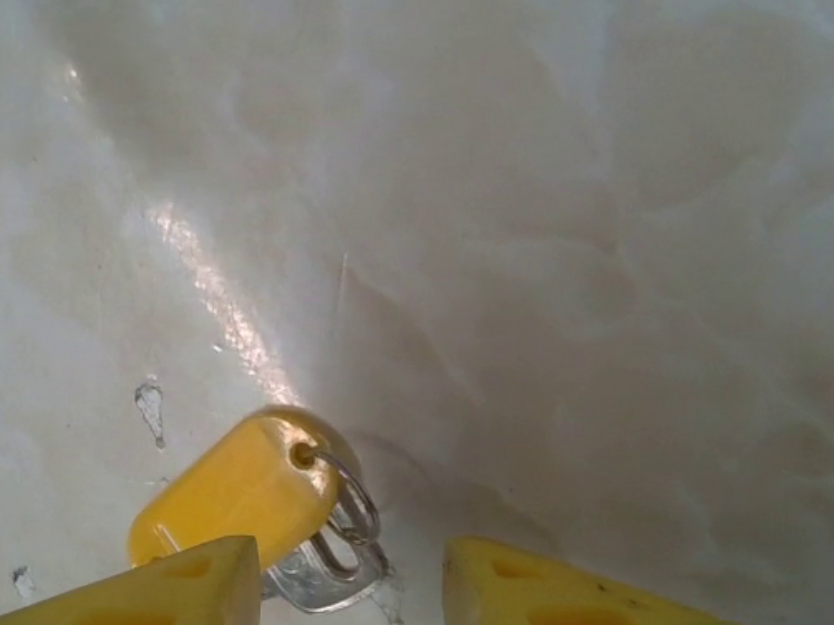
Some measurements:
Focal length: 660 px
Q: How far must I push the gripper forward so the fingertips line up with the orange-yellow key at x=241, y=491, in millimeters? Leave out the unit.
A: 17
Q: gripper has to go right for the orange-yellow key at x=241, y=491? Return a boolean.
A: False
